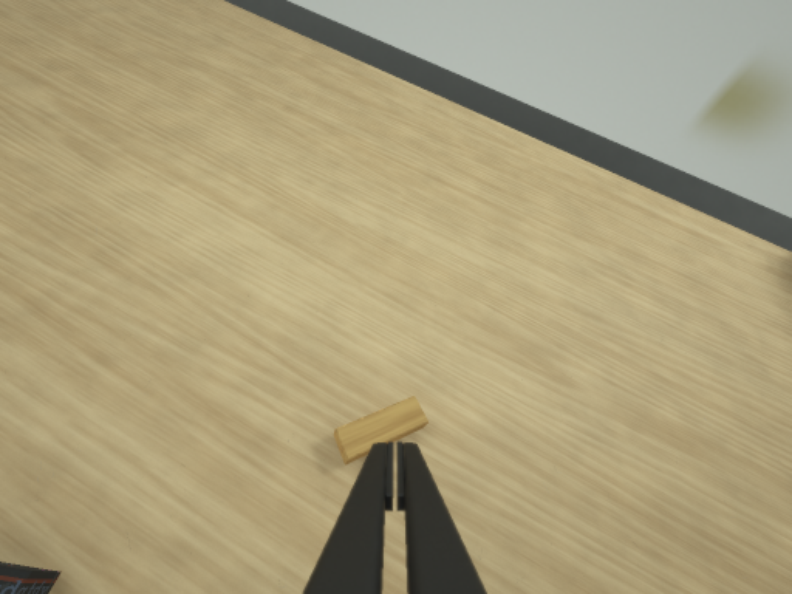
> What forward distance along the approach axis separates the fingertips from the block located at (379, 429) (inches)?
Estimated 6.0 inches.
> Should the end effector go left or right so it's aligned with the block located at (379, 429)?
Pretty sure it's left.
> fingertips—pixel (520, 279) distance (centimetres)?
I'd put it at 40.1 centimetres.
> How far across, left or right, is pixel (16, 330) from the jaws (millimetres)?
Roughly 312 millimetres to the left for pixel (16, 330).
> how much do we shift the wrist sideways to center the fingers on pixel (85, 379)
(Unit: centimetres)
Something like 24.4 centimetres to the left.
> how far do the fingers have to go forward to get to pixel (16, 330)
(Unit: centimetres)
It's 16.6 centimetres.
